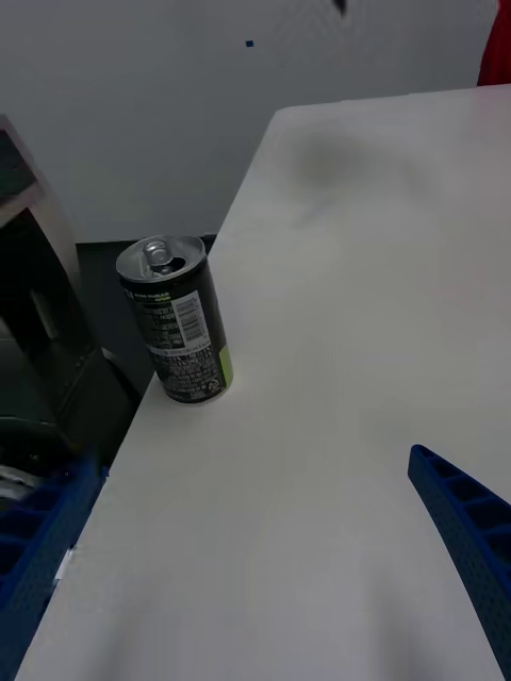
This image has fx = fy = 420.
how wide the can is? Answer in a sentence. A grasp on the can requires a jaw opening of about 0.049 m.
What would the can measure tip to tip? Answer in a sentence. Physically, the can is about 0.109 m in length.
